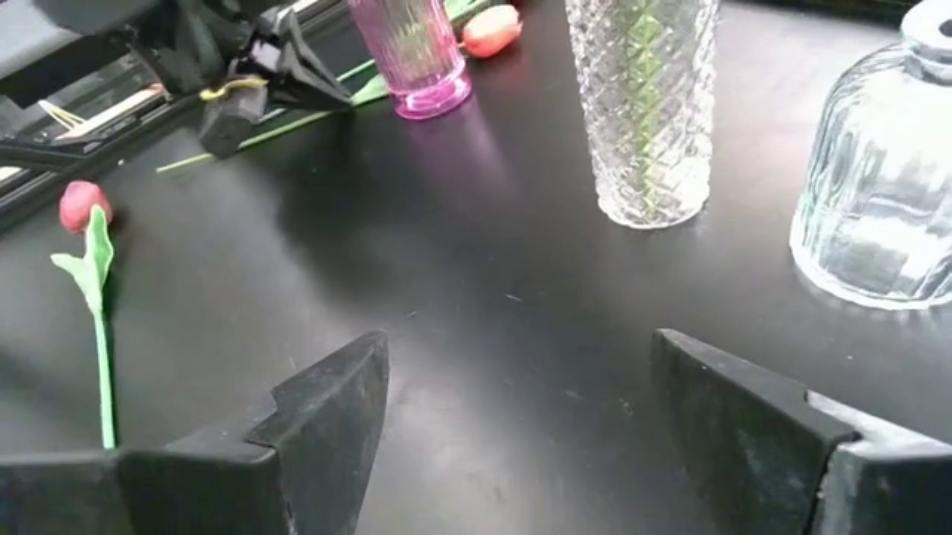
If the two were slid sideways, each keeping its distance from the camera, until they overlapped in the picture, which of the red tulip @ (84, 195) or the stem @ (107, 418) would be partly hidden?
the red tulip
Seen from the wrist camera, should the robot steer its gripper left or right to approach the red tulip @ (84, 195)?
left
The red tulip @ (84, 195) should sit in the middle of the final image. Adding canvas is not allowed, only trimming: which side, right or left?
right
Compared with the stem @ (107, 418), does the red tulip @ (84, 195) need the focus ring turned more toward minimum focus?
no
